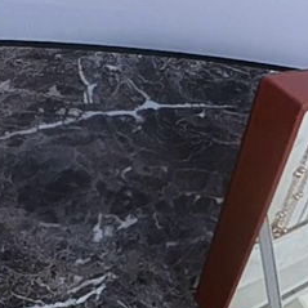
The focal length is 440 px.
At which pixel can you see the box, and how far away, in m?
(249, 220), 0.224 m

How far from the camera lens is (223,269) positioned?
0.831 ft

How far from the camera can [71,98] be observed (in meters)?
0.451

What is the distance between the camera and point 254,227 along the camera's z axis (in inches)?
8.78

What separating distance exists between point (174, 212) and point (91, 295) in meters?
0.112

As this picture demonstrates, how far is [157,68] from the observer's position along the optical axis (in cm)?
51.7

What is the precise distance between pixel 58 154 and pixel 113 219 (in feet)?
0.271

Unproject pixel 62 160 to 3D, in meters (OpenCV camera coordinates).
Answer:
(-0.084, 0.005, 0.399)

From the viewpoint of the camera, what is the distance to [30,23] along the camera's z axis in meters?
0.487

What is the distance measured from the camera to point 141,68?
509mm

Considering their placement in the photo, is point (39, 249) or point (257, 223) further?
point (39, 249)

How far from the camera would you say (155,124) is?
1.502 feet

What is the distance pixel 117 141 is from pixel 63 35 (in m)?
0.168

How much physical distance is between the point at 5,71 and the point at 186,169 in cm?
21.7

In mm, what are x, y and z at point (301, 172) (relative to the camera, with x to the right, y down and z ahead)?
(85, 10, 246)

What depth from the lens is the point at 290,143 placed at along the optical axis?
191mm

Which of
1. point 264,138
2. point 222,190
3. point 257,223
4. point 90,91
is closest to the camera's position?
point 264,138

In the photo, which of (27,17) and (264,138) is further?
(27,17)
